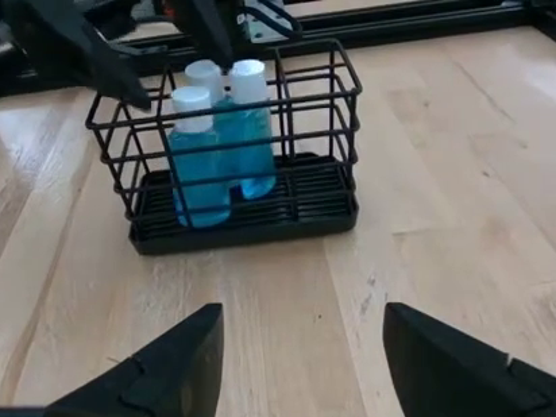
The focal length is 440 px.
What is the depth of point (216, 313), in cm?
9.8
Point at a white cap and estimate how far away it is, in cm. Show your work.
Location: (248, 69)
Endpoints: (245, 61), (251, 102)
Size in the image = √((251 − 245)² + (102 − 61)²) = 41 px
Actual size ≈ 2.6 cm
Distance from the camera = focal length × actual size ÷ size in the image = 440 × 2.6 ÷ 41 = 27.9 cm
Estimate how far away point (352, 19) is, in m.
0.526
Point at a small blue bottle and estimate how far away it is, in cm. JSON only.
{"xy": [197, 166], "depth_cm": 25.8}
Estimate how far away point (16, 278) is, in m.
0.297
